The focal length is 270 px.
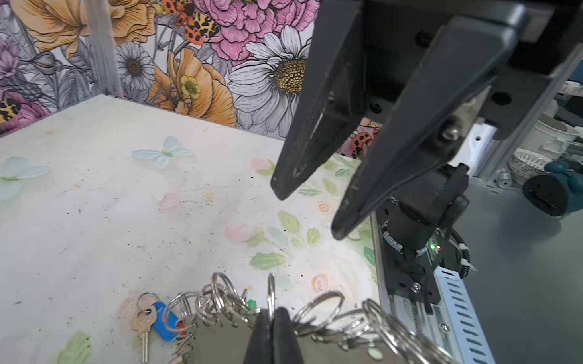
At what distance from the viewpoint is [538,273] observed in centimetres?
47.4

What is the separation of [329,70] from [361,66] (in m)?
0.03

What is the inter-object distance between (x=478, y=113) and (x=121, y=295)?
367 mm

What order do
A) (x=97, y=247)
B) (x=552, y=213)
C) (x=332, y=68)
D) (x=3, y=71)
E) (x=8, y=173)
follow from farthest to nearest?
(x=552, y=213), (x=3, y=71), (x=8, y=173), (x=97, y=247), (x=332, y=68)

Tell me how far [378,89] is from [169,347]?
0.30 meters

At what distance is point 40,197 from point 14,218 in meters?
0.04

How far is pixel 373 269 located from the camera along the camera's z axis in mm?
410

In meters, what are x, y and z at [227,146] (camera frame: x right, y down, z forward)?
(-0.146, -0.075, 0.592)

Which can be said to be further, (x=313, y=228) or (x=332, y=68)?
(x=313, y=228)

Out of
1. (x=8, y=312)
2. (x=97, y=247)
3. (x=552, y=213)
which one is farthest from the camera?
(x=552, y=213)

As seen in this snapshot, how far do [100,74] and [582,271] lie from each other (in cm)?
112.5

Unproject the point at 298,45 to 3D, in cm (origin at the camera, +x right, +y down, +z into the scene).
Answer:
(1.5, -29.8, 61.7)

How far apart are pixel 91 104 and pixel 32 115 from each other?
11.5 centimetres

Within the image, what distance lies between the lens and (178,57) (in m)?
0.68

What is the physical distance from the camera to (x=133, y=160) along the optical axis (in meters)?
0.49

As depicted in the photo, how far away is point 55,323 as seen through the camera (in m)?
0.27

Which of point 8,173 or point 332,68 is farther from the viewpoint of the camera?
point 8,173

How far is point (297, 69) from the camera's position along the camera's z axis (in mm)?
646

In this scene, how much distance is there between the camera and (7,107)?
0.50 metres

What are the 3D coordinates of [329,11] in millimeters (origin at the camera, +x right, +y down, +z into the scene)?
(15, -66, 110)

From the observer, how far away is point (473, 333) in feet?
1.19

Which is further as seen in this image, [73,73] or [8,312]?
[73,73]

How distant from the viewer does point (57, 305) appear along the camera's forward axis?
11.08 inches
